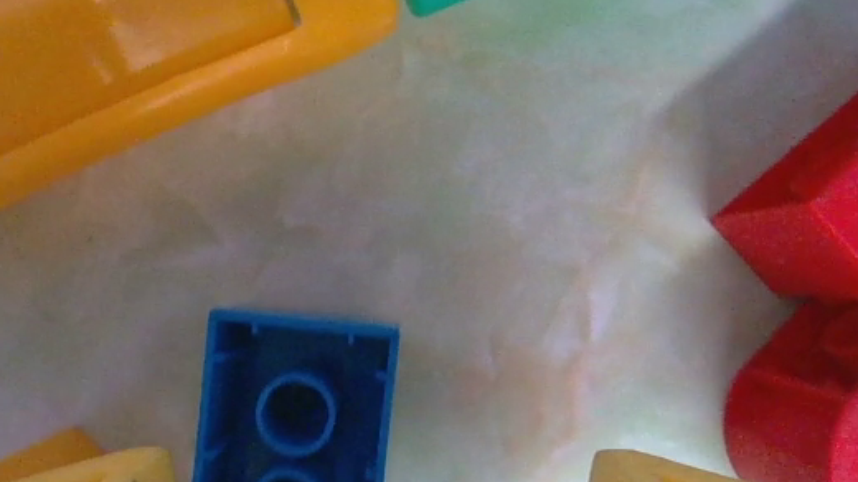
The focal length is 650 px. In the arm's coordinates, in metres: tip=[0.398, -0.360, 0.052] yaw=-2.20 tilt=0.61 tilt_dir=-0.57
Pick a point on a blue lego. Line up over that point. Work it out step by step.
Blue lego: at (287, 463)
Going straight down, the gripper lands at: (383, 420)
Gap right in the picture ~ -0.017 m
Gap up in the picture ~ -0.009 m
Picture right, in the arm's axes = (cos(yaw), sin(yaw)) = (cos(-2.20), sin(-2.20)) = (-0.589, -0.808)
Picture up, in the arm's axes = (-sin(yaw), cos(yaw)) = (0.808, -0.589)
Move = gap right * picture right + gap up * picture up = -0.017 * (-0.589, -0.808) + (-0.009) * (0.808, -0.589) = (0.003, 0.019) m
Target = tip + move = (0.398, -0.360) + (0.003, 0.019) = (0.401, -0.341) m
Distance to move = sqrt(0.003**2 + 0.019**2) = 0.019 m
Already lined up (within 0.02 m)? 0.019 < 0.02, so yes
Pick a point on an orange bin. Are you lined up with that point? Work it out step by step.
Orange bin: at (94, 56)
Going straight down, the gripper lands at: (383, 420)
Gap right in the picture ~ -0.041 m
Gap up in the picture ~ 0.055 m
Picture right, in the arm's axes = (cos(yaw), sin(yaw)) = (cos(-2.20), sin(-2.20)) = (-0.589, -0.808)
Picture up, in the arm's axes = (-sin(yaw), cos(yaw)) = (0.808, -0.589)
Move = gap right * picture right + gap up * picture up = -0.041 * (-0.589, -0.808) + 0.055 * (0.808, -0.589) = (0.069, 0.001) m
Target = tip + move = (0.398, -0.360) + (0.069, 0.001) = (0.467, -0.359) m
Distance to move = sqrt(0.069**2 + 0.001**2) = 0.069 m
Lined up (within 0.02 m)? 0.069 >= 0.02, so no
